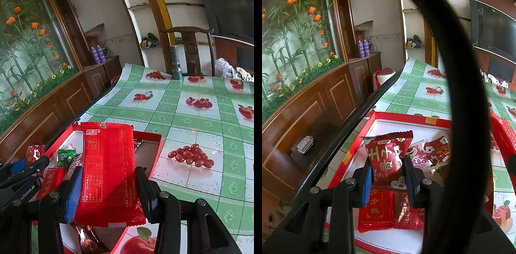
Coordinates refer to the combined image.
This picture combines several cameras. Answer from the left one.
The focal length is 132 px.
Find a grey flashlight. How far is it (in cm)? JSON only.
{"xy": [176, 61], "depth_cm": 42.6}
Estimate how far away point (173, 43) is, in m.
1.004
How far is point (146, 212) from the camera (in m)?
0.069
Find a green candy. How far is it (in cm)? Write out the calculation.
Location: (66, 157)
Endpoints: (64, 168), (67, 148)
Span in pixels = sqrt((67 - 64)**2 + (168 - 148)**2) = 20 px
True span ~ 4.4 cm
Distance from the camera = focal length * true span / span in pixels = 132 * 4.4 / 20 = 29.0 cm
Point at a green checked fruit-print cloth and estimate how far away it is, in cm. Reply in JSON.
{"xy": [206, 123], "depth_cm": 25.7}
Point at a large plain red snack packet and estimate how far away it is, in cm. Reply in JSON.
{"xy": [108, 172], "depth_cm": 10.9}
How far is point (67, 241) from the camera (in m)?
0.161
